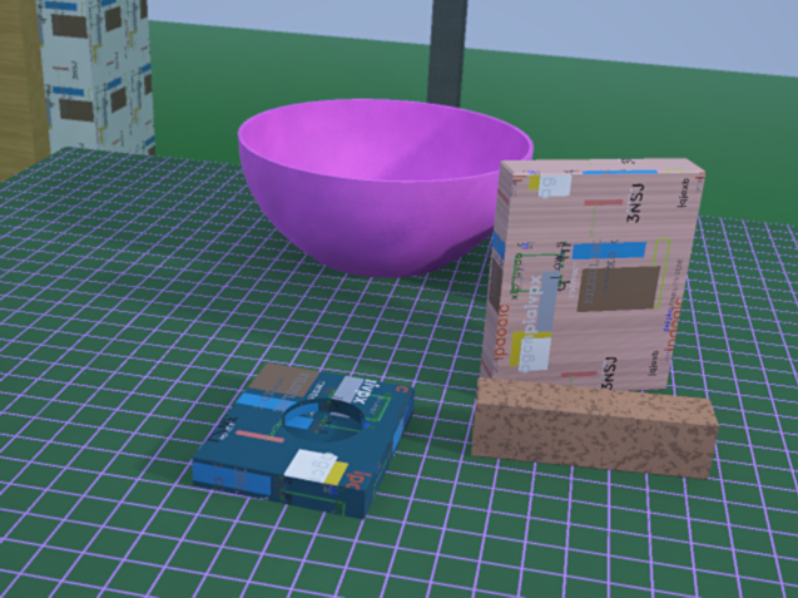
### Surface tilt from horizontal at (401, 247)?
57°.

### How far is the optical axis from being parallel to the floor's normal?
65°.

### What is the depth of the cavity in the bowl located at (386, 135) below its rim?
5.8 cm.

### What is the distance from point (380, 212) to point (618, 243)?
12.6 cm.

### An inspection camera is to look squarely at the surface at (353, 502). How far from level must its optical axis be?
0°.

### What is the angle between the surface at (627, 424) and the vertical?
1°.

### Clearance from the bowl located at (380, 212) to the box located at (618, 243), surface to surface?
7.7 cm.

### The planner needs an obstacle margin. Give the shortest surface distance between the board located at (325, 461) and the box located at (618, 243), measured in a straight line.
3.5 cm.

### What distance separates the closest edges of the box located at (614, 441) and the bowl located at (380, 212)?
11.9 cm.

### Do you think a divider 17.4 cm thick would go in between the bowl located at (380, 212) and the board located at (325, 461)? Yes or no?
No.

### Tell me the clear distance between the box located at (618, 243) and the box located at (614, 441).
2.4 cm.

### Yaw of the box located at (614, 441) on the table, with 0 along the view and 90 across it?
85°.

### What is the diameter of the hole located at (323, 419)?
3.2 cm.

